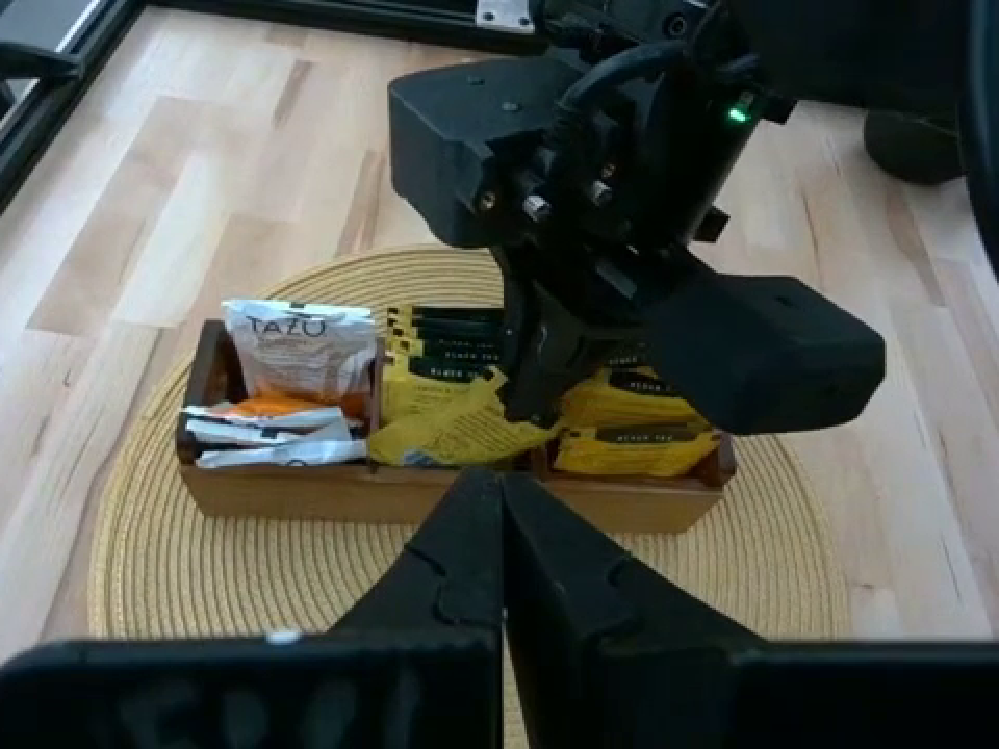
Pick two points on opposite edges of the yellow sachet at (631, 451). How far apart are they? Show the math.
Actual size: about 6.8 cm
Endpoints: (558, 451), (714, 451)
Size in the image = 714 - 558 = 156 px
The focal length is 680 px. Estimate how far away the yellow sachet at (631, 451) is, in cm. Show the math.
Depth = focal length * actual size / size in the image = 680 * 6.8 / 156 = 29.6 cm
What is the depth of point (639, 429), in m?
0.286
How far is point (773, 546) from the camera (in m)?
0.344
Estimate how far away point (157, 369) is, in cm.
37.2
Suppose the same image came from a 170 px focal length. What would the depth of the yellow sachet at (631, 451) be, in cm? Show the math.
Depth = focal length * actual size / size in the image = 170 * 6.8 / 156 = 7.4 cm
